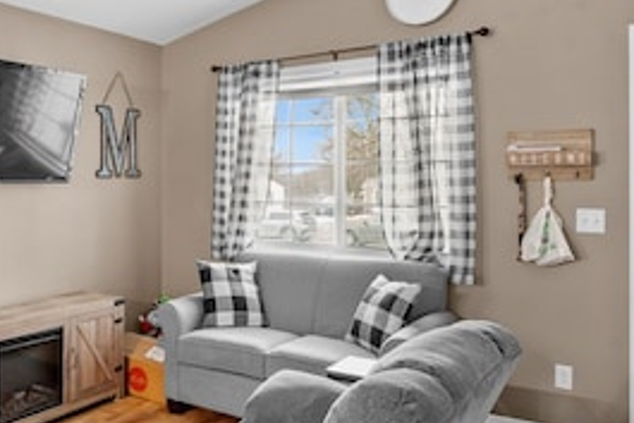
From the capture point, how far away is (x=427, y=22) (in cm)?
411

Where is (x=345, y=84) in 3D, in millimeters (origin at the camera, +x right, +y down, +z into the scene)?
(153, -840, 4472)

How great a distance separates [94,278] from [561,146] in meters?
2.92

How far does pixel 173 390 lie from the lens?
153 inches

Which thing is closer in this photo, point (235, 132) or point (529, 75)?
point (529, 75)

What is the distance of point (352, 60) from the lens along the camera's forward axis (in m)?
4.36

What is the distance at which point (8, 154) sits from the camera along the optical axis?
11.4ft

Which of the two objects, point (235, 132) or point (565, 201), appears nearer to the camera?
point (565, 201)

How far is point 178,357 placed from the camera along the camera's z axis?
3844mm

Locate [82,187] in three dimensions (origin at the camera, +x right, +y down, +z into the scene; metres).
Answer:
(-1.58, -0.16, 4.29)

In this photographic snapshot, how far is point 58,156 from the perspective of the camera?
3.85 m

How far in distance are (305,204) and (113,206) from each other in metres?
1.34

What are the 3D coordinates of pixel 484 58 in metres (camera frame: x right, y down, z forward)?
(0.90, -0.88, 4.01)

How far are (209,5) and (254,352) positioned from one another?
2.36m

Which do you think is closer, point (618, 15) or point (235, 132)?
point (618, 15)

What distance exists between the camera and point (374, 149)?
4.45 meters

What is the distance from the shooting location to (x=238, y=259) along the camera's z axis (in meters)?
4.58

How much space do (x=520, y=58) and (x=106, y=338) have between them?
9.38 feet

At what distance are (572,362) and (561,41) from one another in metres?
1.67

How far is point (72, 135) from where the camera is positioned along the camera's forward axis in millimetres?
3899

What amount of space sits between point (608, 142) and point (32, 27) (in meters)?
3.27
